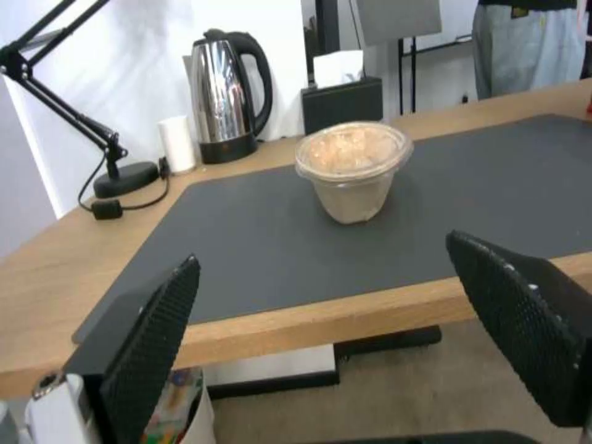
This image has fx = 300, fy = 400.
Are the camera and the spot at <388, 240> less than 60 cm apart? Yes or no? yes
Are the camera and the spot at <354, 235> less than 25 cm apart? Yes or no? no
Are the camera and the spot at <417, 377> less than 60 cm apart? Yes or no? no
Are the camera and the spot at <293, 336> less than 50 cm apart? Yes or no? yes
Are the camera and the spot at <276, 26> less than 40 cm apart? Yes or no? no
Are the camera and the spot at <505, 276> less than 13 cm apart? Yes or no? yes
